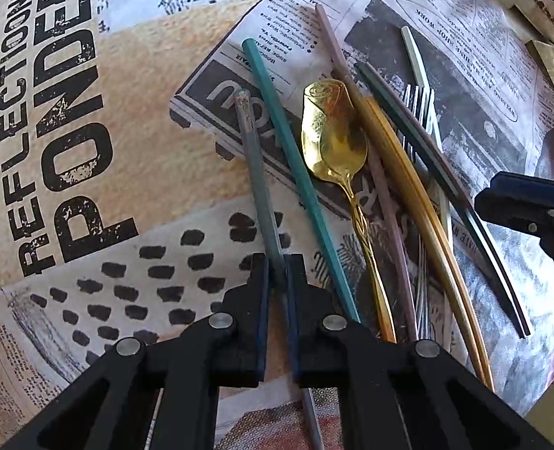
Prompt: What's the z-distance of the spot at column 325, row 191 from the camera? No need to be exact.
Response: ~14 cm

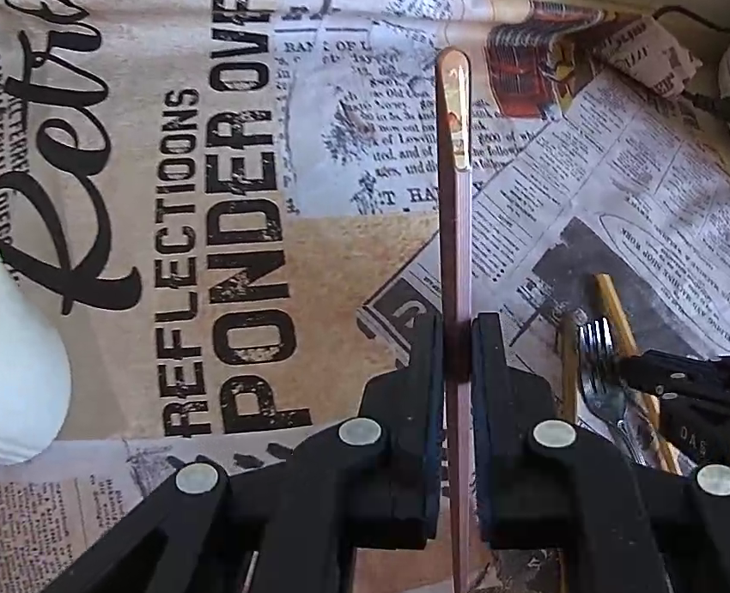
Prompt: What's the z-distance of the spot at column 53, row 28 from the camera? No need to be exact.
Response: ~28 cm

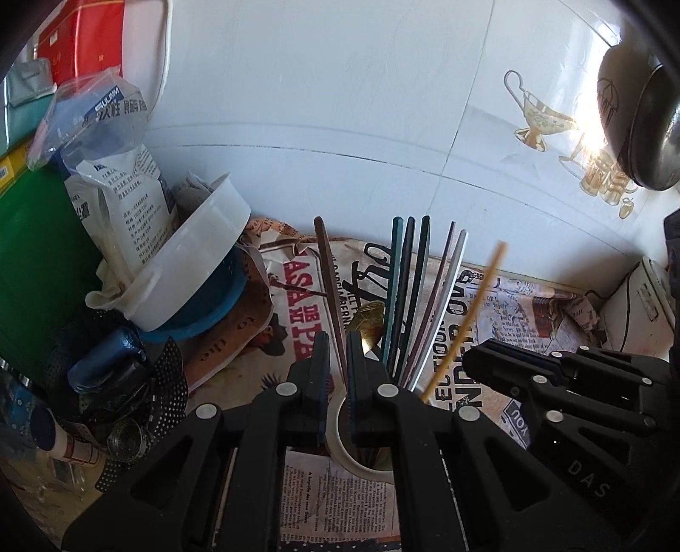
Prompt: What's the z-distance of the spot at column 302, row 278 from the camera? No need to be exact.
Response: ~37 cm

